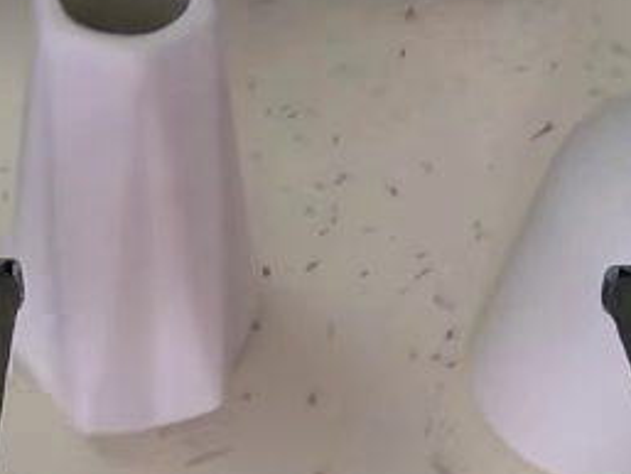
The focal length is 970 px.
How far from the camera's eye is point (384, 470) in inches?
12.37

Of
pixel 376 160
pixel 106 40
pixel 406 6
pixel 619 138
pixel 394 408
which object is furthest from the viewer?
pixel 406 6

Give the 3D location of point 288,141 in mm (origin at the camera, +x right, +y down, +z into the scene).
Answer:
(-11, -39, 398)

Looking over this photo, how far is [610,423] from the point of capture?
11.41 inches

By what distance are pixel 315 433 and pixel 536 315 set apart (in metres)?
0.08

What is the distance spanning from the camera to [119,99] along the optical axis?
21.4cm

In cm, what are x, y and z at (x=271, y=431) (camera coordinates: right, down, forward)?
(-1.5, 6.2, 31.6)

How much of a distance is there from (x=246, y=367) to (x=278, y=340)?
0.02m

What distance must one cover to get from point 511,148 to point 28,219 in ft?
0.75

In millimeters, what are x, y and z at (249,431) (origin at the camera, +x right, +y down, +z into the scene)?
(-22, 62, 315)

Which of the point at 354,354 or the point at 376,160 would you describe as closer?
the point at 354,354

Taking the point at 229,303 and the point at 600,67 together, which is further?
the point at 600,67

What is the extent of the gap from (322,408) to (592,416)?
3.35 inches

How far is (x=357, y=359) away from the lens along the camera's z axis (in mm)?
338

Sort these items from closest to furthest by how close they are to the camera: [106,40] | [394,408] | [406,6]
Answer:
1. [106,40]
2. [394,408]
3. [406,6]

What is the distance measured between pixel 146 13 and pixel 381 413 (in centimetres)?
15.8

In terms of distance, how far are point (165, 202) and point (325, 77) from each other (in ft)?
0.67

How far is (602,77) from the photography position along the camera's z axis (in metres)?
0.45

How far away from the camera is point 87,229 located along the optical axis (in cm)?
23.9

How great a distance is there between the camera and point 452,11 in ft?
1.53

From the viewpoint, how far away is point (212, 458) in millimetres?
307

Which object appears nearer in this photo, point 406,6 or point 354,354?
point 354,354

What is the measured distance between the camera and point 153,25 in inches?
9.48
